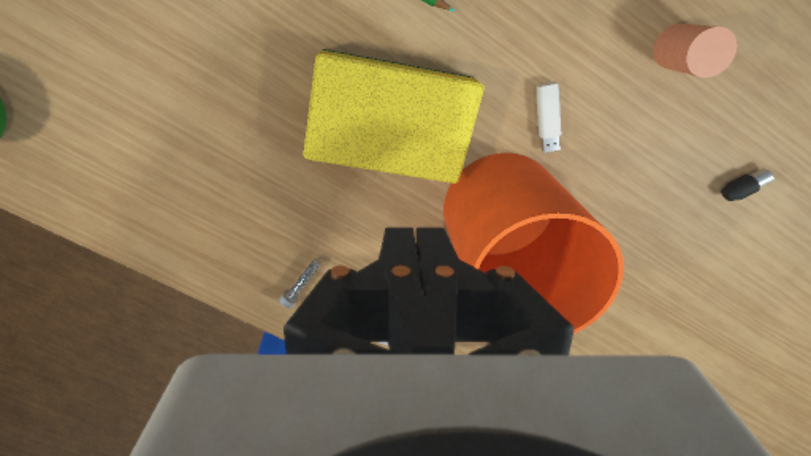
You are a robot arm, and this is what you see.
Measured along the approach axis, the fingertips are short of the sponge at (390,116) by 17.6 centimetres.
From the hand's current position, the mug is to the right.
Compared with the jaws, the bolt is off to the left.
